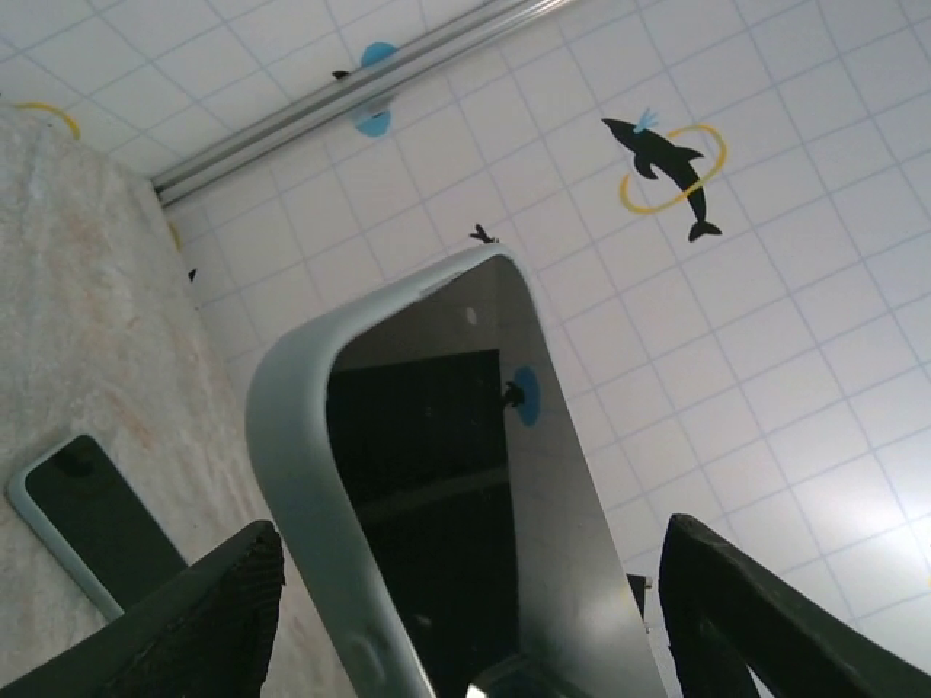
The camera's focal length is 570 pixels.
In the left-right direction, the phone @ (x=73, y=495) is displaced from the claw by 25 centimeters left.
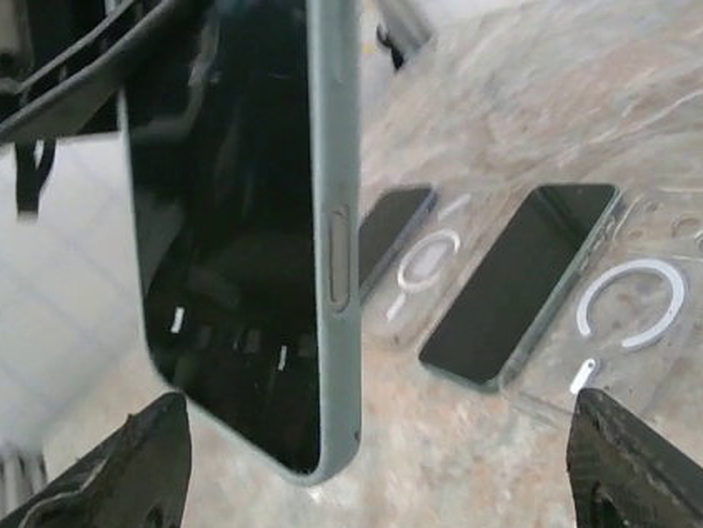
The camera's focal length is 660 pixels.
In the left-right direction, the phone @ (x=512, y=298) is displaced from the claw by 8 centimeters right.
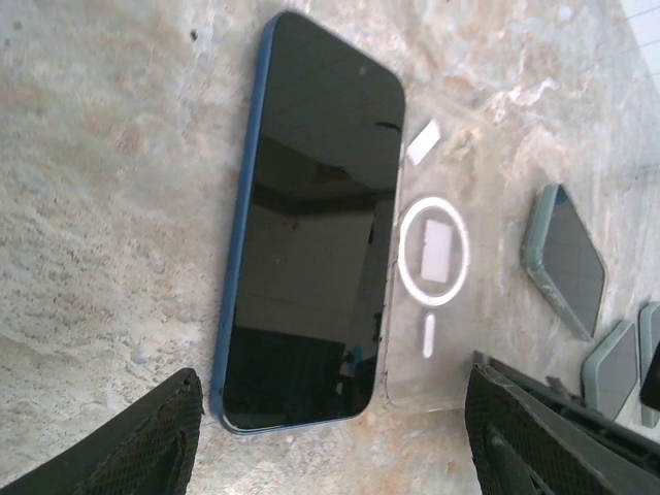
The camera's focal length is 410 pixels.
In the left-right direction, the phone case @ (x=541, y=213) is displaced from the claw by 14 centimeters right.
